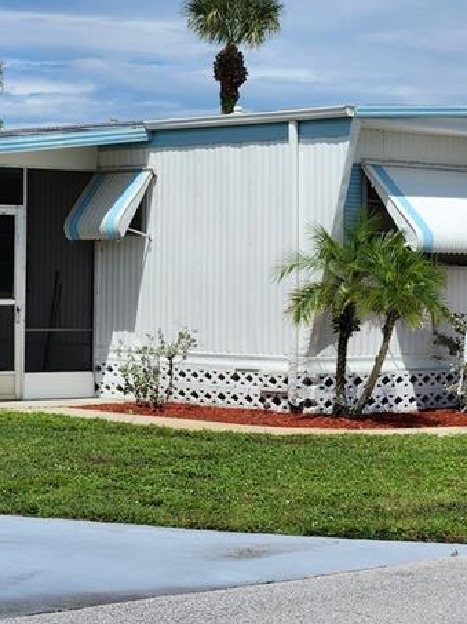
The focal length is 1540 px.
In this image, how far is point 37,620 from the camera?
756 cm

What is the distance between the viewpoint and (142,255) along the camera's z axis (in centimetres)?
1848

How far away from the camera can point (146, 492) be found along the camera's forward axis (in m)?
11.3

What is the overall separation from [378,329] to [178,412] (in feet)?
8.09

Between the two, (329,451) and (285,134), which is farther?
(285,134)

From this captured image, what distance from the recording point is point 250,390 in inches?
680

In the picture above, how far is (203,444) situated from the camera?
14.0 meters

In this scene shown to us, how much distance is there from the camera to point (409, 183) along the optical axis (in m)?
17.1

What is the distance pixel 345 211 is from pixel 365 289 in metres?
1.15

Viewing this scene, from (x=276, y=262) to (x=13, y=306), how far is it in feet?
10.8

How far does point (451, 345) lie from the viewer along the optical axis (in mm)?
17874

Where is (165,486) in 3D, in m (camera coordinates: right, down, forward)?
(-0.51, 1.33, 11.63)

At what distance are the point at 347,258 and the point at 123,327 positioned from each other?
3.66 m

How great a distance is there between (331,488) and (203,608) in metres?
4.01

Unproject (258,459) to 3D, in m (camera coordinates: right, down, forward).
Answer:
(0.21, 1.27, 13.22)

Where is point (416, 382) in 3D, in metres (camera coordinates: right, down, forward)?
(2.11, 0.81, 17.77)

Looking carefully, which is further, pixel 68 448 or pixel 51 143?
pixel 51 143

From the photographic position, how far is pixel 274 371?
17.1 metres

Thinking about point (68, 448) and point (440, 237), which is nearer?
point (68, 448)

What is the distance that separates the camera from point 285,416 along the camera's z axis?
16723mm

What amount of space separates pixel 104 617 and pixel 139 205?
1114cm
